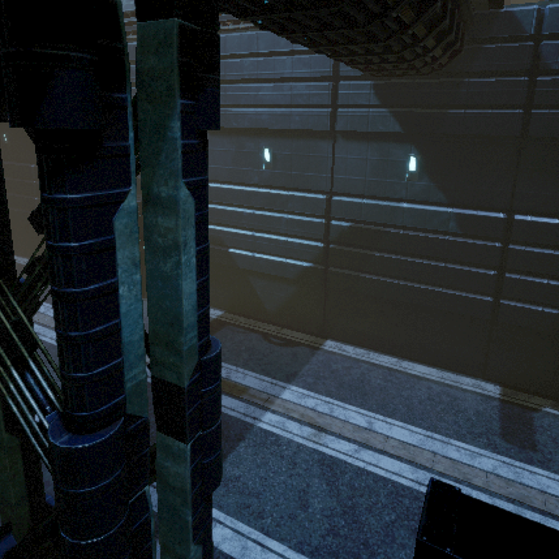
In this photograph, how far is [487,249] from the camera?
13574mm

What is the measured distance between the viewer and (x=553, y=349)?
13.9 metres

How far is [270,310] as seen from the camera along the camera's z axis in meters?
18.6

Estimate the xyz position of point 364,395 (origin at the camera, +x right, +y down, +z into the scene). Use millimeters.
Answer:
(2736, 3678, 14205)

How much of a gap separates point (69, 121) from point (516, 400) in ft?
51.7

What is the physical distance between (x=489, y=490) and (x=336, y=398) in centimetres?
470

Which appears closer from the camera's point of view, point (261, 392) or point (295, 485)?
point (295, 485)

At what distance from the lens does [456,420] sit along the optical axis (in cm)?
1322

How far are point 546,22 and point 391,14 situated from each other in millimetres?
7897

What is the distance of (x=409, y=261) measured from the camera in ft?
48.8

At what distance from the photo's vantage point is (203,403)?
3.44 metres

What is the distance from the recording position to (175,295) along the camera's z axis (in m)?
2.94

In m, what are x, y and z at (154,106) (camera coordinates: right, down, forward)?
(-0.80, -1.11, 2.54)

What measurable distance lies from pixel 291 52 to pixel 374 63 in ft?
18.2

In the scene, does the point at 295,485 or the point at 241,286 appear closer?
the point at 295,485

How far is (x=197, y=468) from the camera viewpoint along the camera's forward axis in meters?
3.57

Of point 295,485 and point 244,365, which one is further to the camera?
point 244,365

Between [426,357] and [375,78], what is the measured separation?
10.2 metres

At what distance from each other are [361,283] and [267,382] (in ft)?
16.4

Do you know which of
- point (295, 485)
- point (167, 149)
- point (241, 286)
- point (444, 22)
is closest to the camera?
point (167, 149)

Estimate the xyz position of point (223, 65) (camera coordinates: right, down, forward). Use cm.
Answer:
(-227, -860, 1576)

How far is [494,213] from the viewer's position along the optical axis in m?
13.2

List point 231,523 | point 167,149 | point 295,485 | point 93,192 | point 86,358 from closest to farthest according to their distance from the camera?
point 93,192
point 86,358
point 167,149
point 231,523
point 295,485
